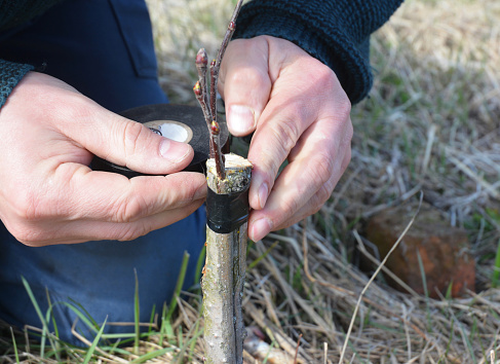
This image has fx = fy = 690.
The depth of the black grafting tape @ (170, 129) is 15.2 in.
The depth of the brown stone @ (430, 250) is 20.0 in.
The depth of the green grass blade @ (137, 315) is 16.9 in.
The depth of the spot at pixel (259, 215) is 13.8 in.
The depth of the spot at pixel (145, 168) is 13.5 in.
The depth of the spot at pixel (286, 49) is 16.3 in.
